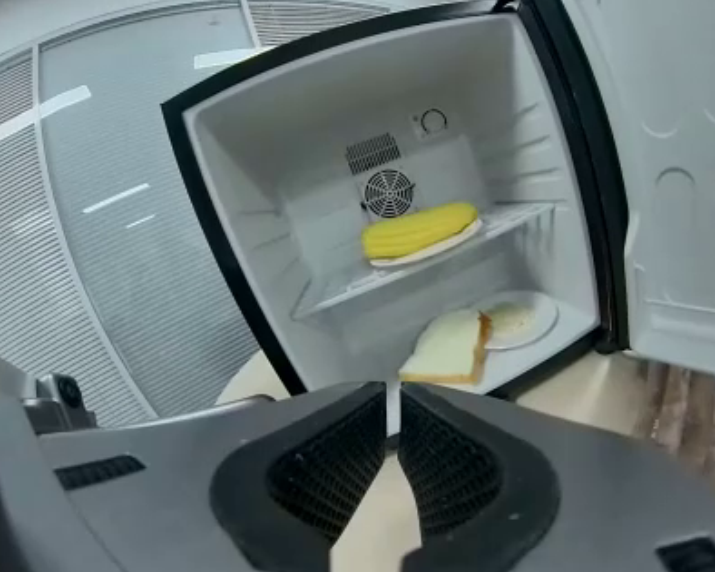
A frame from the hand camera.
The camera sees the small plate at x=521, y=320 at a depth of 13.8 in.
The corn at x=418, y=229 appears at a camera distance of 12.3 in.
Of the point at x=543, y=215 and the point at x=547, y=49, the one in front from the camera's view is the point at x=547, y=49.
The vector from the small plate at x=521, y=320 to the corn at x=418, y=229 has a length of 8.1 in.
